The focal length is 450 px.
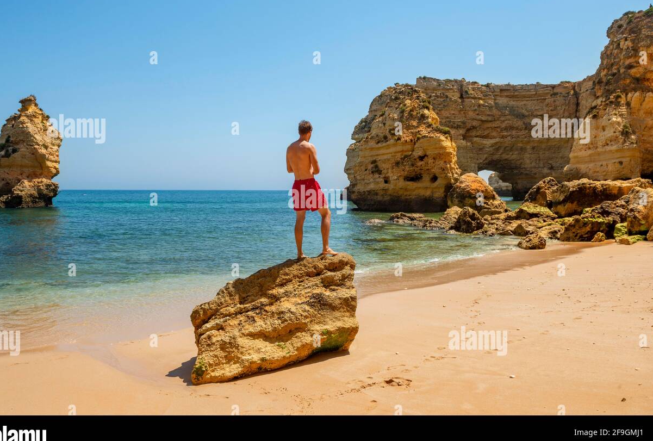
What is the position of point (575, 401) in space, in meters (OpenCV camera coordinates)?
(1.98, 1.44, 3.64)

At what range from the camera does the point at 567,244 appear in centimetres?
1646

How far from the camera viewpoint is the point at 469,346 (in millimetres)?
5211

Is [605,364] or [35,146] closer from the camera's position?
[605,364]

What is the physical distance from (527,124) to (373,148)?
25.8 m

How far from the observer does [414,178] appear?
1314 inches

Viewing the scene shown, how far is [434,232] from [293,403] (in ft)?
65.0

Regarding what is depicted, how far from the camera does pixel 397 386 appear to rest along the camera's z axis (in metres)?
4.17

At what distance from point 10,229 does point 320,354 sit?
2585 centimetres

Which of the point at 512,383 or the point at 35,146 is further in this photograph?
the point at 35,146

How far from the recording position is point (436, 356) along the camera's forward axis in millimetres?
4940

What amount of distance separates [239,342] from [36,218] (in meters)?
33.3

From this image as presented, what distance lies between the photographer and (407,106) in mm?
33021

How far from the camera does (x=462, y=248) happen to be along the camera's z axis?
1686 centimetres

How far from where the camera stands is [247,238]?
21593mm

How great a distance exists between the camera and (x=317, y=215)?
5034 centimetres

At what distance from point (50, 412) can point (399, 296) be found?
5986 millimetres

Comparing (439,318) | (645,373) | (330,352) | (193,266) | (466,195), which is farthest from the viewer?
(466,195)

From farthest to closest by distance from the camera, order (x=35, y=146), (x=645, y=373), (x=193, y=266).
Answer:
(x=35, y=146) > (x=193, y=266) > (x=645, y=373)

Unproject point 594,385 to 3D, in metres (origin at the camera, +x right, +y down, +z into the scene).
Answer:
(2.29, 1.41, 3.91)

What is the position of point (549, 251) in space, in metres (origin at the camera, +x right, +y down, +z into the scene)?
(7.24, 1.01, 14.84)

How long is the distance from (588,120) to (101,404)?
31588mm

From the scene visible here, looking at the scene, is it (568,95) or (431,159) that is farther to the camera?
(568,95)
